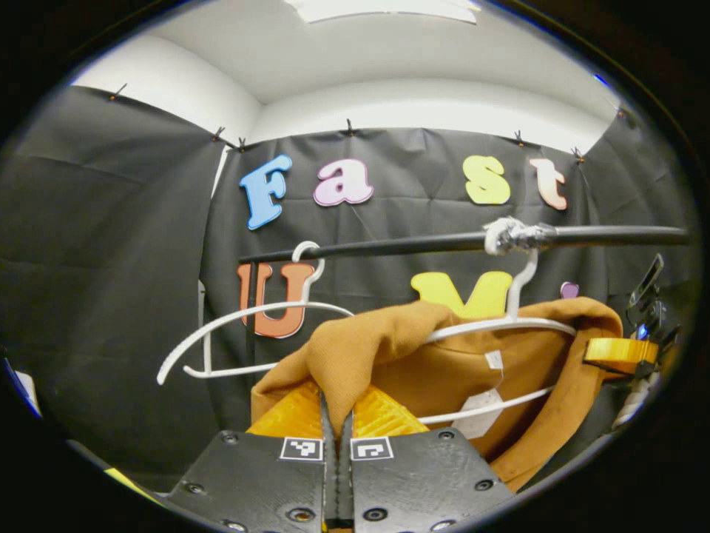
pixel x=146, y=301 distance from lens (metres): 0.55
range to pixel x=378, y=378 (metres): 0.15
pixel x=193, y=129 compared to pixel x=360, y=342, nearer: pixel x=360, y=342
distance camera to pixel x=484, y=325 (metres): 0.15
pixel x=313, y=413 camera distance (metres): 0.09
depth to pixel x=160, y=218 (metres): 0.61
